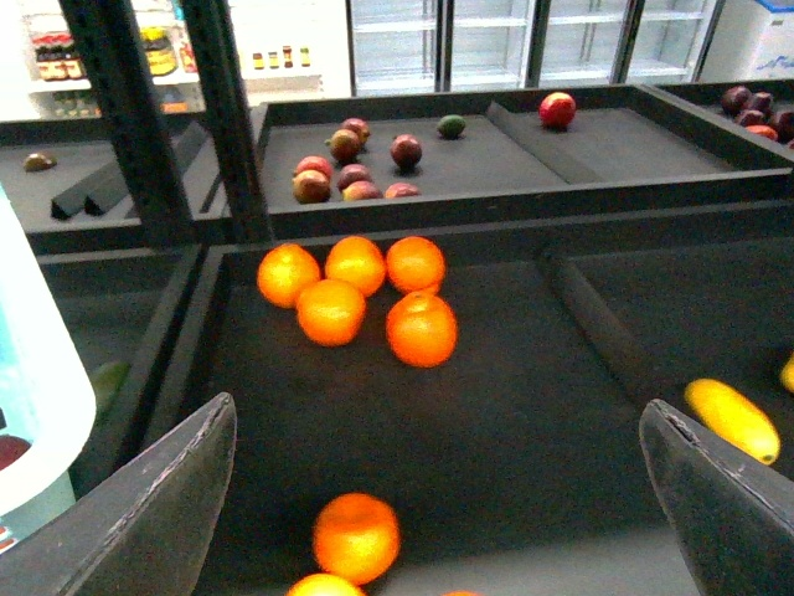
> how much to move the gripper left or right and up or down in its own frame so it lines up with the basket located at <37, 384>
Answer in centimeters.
17.7 left and 7.8 down
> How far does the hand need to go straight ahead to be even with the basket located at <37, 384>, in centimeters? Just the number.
10.4
